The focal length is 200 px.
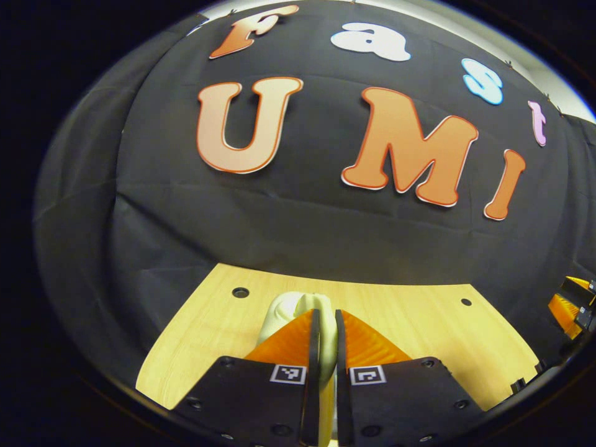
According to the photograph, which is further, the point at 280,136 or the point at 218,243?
the point at 218,243

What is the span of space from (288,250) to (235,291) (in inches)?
9.85

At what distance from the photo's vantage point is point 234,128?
0.48 metres

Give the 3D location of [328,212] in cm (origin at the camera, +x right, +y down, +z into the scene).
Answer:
(8.9, -3.8, 57.3)

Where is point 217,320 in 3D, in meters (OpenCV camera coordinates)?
(-0.250, 0.317, 0.491)

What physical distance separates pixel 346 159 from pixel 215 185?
0.40 metres

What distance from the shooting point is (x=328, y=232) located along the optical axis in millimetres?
607

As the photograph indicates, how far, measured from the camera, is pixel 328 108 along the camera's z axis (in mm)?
429

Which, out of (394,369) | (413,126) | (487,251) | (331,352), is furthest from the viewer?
(487,251)

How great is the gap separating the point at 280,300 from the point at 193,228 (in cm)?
60.5

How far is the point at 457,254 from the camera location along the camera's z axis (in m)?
0.58

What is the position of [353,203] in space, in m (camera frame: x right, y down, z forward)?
(0.158, -0.065, 0.550)

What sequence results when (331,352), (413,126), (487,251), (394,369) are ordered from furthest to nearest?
(487,251) > (413,126) > (331,352) > (394,369)

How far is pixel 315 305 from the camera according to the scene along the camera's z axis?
0.14 metres

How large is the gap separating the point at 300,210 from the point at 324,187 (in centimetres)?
10.6

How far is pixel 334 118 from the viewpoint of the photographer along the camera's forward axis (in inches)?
17.31

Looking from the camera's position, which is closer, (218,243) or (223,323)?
(223,323)

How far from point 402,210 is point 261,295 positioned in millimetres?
556

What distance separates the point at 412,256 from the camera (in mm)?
610

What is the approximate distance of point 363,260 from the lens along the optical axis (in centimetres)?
64.6

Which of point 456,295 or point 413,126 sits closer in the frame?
point 413,126

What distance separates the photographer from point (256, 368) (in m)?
0.06

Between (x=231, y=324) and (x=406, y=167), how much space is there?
2.315 ft
